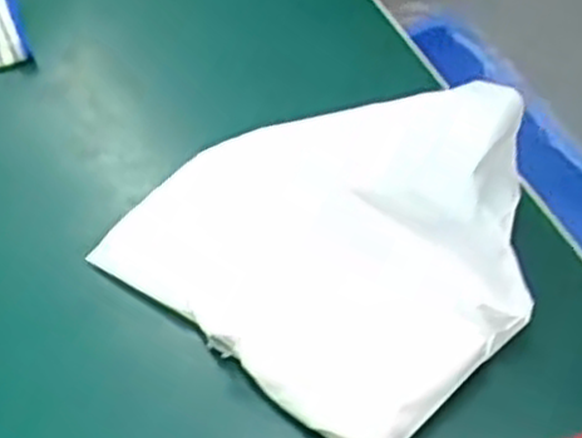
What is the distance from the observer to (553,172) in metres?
1.167

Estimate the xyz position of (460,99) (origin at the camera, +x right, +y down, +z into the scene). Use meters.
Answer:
(0.078, -0.055, 0.415)

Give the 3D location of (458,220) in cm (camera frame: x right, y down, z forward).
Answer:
(7.6, 0.1, 40.8)

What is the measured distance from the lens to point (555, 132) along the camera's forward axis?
1.176m

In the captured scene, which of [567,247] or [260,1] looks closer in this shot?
[567,247]

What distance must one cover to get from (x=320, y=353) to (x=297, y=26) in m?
0.252

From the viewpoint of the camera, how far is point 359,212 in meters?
0.413

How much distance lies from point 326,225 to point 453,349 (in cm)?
8.1

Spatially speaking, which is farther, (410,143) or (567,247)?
(567,247)

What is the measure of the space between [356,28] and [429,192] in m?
0.181

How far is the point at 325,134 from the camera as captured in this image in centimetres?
43.0

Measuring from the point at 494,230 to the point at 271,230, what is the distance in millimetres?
104

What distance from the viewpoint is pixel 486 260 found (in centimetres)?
40.0

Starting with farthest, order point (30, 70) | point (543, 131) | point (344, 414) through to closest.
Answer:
point (543, 131), point (30, 70), point (344, 414)

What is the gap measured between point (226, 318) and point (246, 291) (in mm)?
15

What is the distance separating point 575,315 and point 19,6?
372 mm

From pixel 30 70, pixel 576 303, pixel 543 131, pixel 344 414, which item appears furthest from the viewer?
pixel 543 131

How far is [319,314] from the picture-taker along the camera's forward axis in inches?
15.77

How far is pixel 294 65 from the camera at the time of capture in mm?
577

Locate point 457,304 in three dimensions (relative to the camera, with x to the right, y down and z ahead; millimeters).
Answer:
(72, 37, 390)

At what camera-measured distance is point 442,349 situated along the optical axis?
1.271 feet

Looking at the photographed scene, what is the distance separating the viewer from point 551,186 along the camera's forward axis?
45.56 inches

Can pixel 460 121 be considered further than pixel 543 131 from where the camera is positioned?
No
